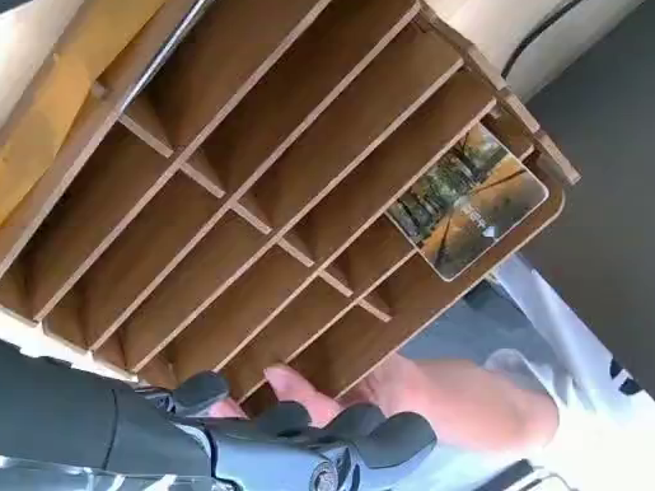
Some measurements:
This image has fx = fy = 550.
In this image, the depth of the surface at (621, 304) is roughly 0.285 m.
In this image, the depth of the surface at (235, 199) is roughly 0.219 m.
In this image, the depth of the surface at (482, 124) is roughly 0.245 m.
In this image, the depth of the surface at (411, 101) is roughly 0.212 m.
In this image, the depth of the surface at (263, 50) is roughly 0.195 m.
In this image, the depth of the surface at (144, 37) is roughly 0.194 m.
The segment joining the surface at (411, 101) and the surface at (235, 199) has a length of 0.077 m.
